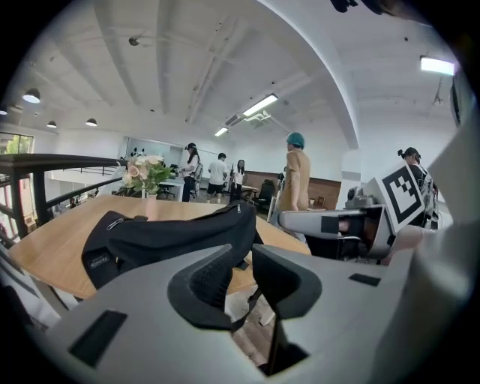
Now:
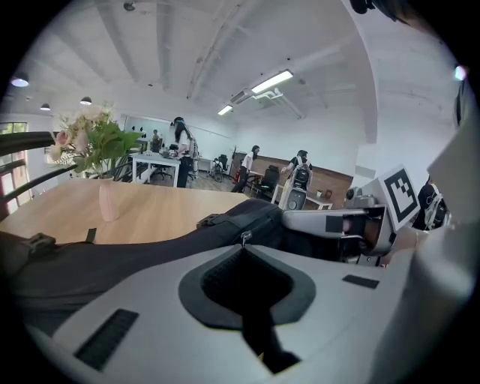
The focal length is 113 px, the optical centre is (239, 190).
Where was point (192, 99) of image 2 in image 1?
[190, 122]
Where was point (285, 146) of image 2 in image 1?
[277, 161]
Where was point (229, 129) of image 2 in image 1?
[225, 148]
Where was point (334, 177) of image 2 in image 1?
[324, 184]
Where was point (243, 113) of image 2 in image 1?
[237, 133]
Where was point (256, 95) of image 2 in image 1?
[247, 118]
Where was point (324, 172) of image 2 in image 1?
[313, 180]
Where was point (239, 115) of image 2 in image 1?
[234, 136]
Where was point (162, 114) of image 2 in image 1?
[163, 136]
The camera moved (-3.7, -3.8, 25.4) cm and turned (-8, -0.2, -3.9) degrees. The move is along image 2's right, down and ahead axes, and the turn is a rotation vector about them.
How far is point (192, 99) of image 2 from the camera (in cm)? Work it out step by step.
Same point in image 1: (190, 122)
Lens distortion: too large to triangulate
Estimated depth ≈ 415.3 cm
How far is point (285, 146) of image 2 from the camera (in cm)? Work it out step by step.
Same point in image 1: (277, 161)
Lens distortion: small
With the camera's turn undone = (277, 161) rotated by (8, 0.2, 3.9) degrees = (282, 146)
Parallax in x = 282 − 285 = -3 px, too small to triangulate
Estimated depth ≈ 328.0 cm
